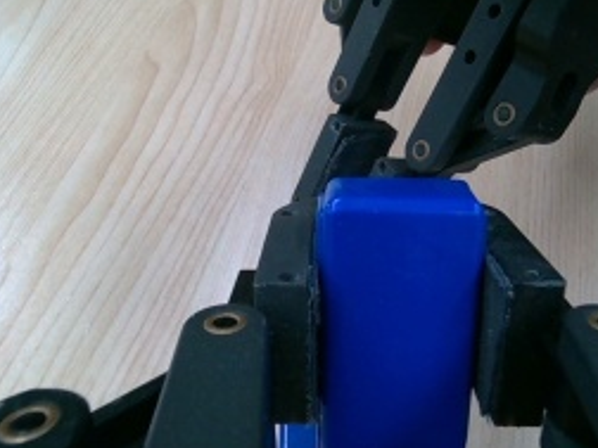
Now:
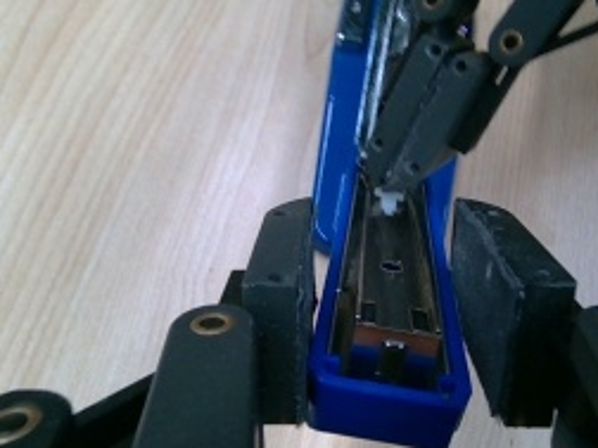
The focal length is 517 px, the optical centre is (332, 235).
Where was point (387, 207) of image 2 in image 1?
moved
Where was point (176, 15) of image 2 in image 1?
[133, 319]
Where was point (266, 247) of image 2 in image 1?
on the gripper
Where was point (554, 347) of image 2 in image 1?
on the gripper
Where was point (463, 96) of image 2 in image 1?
moved
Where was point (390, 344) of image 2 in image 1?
moved
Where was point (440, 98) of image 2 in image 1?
moved
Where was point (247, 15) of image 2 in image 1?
hidden
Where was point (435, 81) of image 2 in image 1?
moved
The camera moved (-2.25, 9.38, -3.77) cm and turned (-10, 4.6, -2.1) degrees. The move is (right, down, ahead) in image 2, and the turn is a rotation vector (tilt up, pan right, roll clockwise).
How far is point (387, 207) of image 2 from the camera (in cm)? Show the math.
In image 1: it moved, so can't triangulate
Depth by eye ≈ 12.1 cm
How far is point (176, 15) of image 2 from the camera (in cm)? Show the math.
In image 1: (133, 319)
Lens distortion: small
With the camera's turn undone = (133, 319) rotated by (10, -4.6, 2.1) degrees = (85, 221)
Parallax in y = 221 − 15 = 206 px
Pixels from centre = 221 − 235 = -14 px
Depth = (focal length × move down − pixels from centre × move ahead) / parallax = (517 × 9.38 − (-14) × (-3.77)) / 206 = (4849.46 − 52.78) / 206 = 4796.68 / 206 = 23.3 cm
